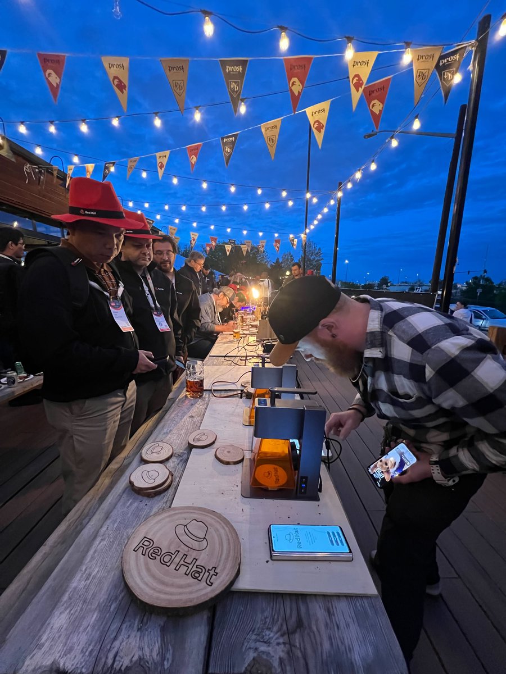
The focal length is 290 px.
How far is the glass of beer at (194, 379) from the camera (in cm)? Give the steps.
Edges: (194, 360), (194, 398)
Real span ≈ 25.2 cm
Apparent span = 398 - 360 = 38 px
Distance from the camera = focal length × real span / apparent span = 290 × 25.2 / 38 = 192.3 cm
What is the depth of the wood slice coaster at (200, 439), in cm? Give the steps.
Edges: (187, 439), (216, 439)
Real span ≈ 13.5 cm
Apparent span = 216 - 187 = 29 px
Distance from the camera = focal length × real span / apparent span = 290 × 13.5 / 29 = 135.0 cm
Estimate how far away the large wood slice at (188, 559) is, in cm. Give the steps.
Edges: (121, 559), (241, 559)
Real span ≈ 30.8 cm
Apparent span = 241 - 121 = 120 px
Distance from the camera = focal length × real span / apparent span = 290 × 30.8 / 120 = 74.4 cm
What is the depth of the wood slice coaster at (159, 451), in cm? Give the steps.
Edges: (141, 451), (173, 451)
Real span ≈ 14.1 cm
Apparent span = 173 - 141 = 32 px
Distance from the camera = focal length × real span / apparent span = 290 × 14.1 / 32 = 127.8 cm
